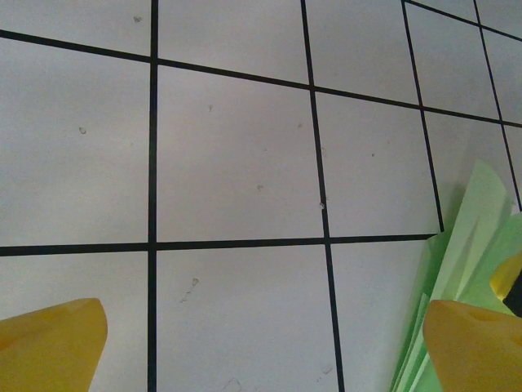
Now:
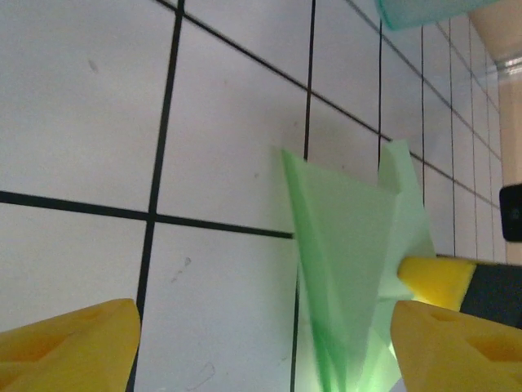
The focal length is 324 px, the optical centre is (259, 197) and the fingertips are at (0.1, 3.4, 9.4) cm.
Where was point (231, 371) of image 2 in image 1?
[260, 387]
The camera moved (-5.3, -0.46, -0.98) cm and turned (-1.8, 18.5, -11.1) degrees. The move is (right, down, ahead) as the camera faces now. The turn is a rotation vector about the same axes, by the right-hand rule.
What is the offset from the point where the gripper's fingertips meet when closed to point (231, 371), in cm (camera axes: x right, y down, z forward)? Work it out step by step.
Same point in image 1: (260, 387)
Lens distortion: small
With the camera's turn undone = (260, 387) rotated by (1.8, -18.5, 11.1) degrees = (114, 373)
Parallax in x = 114 - 231 = -117 px
Pixels from centre = 114 - 259 = -145 px
Depth = (focal length * move right - pixels from centre * move ahead) / parallax = (324 * (-5.3) - (-145) * (-0.98)) / (-117) = (-1717.2 - 142.1) / (-117) = -1859.3 / (-117) = 15.9 cm
Right of the camera = (x - centre x) * depth / focal length = (231 - 259) * 15.9 / 324 = -1.4 cm
Down from the camera = (y - centre y) * depth / focal length = (371 - 197) * 15.9 / 324 = 8.5 cm
Offset = (right, down, depth) - fingertips = (-1.4, 8.5, 15.9) - (0.1, 3.4, 9.4) = (-1.5, 5.1, 6.5) cm
Between the fingers? no
